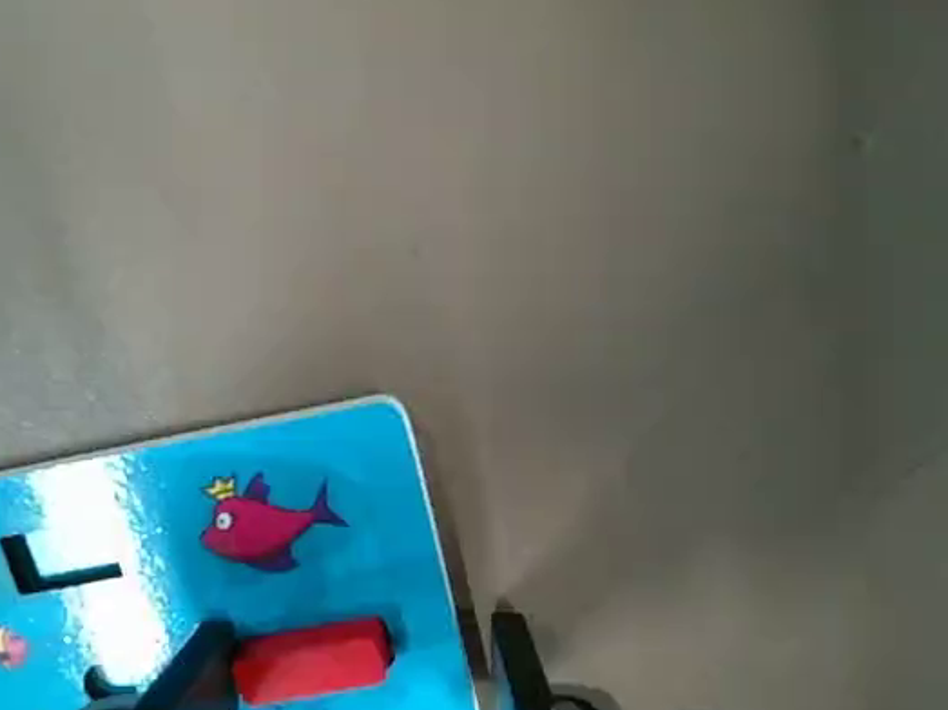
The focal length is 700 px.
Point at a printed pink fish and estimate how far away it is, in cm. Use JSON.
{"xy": [252, 533], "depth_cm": 14.8}
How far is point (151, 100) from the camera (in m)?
0.131
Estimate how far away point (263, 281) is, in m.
0.138
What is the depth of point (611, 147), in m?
0.128
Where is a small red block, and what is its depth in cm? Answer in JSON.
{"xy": [341, 656], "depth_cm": 14.7}
